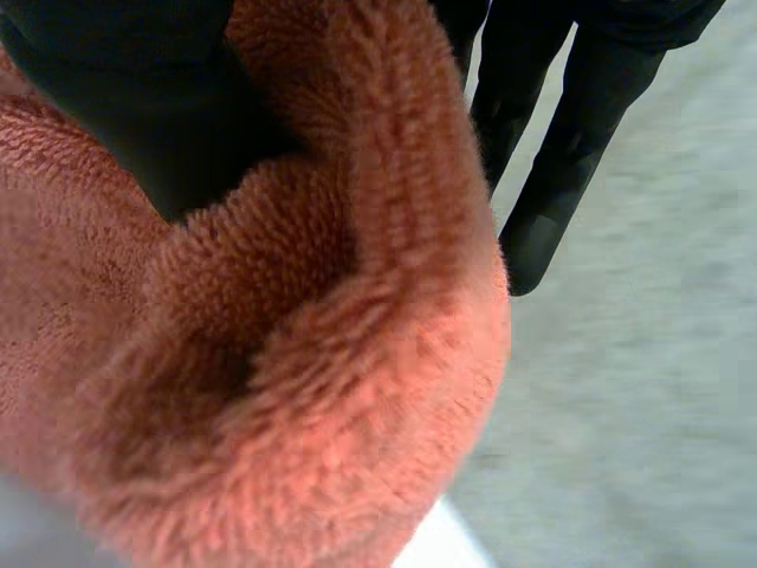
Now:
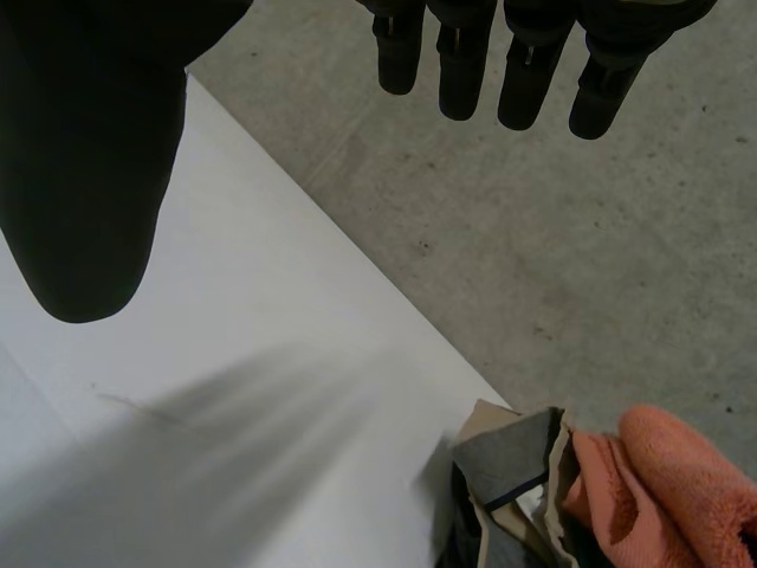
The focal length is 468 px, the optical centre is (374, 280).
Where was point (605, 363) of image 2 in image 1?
out of view
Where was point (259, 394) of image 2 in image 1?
out of view
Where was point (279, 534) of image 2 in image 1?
out of view
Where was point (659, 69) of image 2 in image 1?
out of view
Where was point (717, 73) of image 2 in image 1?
out of view
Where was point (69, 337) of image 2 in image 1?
out of view
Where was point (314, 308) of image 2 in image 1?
out of view
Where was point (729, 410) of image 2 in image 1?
out of view
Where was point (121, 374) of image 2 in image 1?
out of view
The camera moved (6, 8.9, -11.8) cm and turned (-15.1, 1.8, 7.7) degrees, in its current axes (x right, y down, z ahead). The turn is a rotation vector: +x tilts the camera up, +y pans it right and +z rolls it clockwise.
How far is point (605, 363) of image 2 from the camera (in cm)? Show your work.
Same point in image 1: out of view, so can't triangulate
Depth ≈ 63.5 cm
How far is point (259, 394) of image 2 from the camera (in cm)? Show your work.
Same point in image 1: out of view, so can't triangulate
Depth ≈ 30.7 cm
